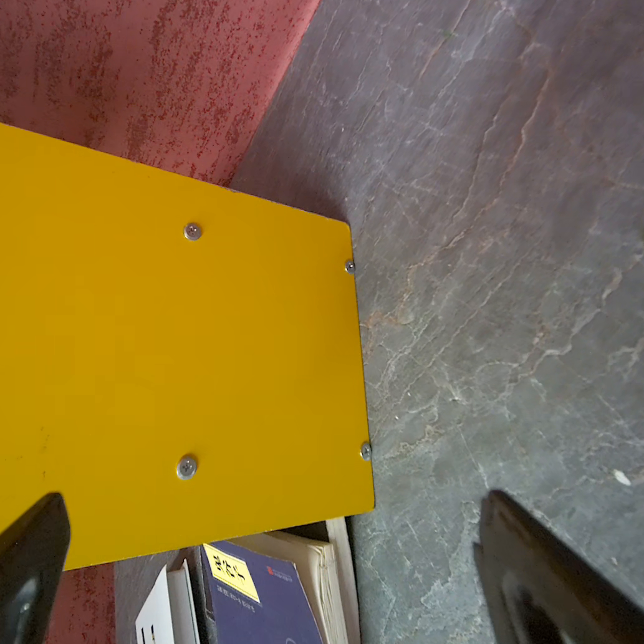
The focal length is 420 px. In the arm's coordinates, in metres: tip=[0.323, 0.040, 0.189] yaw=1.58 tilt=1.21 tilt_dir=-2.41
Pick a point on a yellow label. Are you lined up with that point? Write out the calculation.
Yellow label: at (230, 569)
Spot straight below the gripper: (621, 472)
Error right in the picture ≈ -0.276 m
Error up in the picture ≈ -0.087 m
Picture right, in the arm's axes = (cos(yaw), sin(yaw)) = (cos(1.58), sin(1.58)) = (-0.009, 1.000)
Picture up, in the arm's axes = (-sin(yaw), cos(yaw)) = (-1.000, -0.009)
Move = error right × picture right + error up × picture up = -0.276 × (-0.009, 1.000) + (-0.087) × (-1.000, -0.009) = (0.089, -0.275) m
Goal = tip + move = (0.323, 0.040) + (0.089, -0.275) = (0.412, -0.235) m
Distance to move = √(0.089² + (-0.275)²) = 0.289 m
Lined up (within 0.02 m)? 0.289 ≥ 0.02, so no
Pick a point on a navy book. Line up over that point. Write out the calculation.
Navy book: at (268, 631)
Spot straight below the gripper: (621, 472)
Error right in the picture ≈ -0.233 m
Error up in the picture ≈ -0.118 m
Picture right, in the arm's axes = (cos(yaw), sin(yaw)) = (cos(1.58), sin(1.58)) = (-0.009, 1.000)
Picture up, in the arm's axes = (-sin(yaw), cos(yaw)) = (-1.000, -0.009)
Move = error right × picture right + error up × picture up = -0.233 × (-0.009, 1.000) + (-0.118) × (-1.000, -0.009) = (0.120, -0.232) m
Goal = tip + move = (0.323, 0.040) + (0.120, -0.232) = (0.443, -0.192) m
Distance to move = √(0.120² + (-0.232)²) = 0.261 m
Lined up to begin with (within 0.02 m)? 0.261 ≥ 0.02, so no
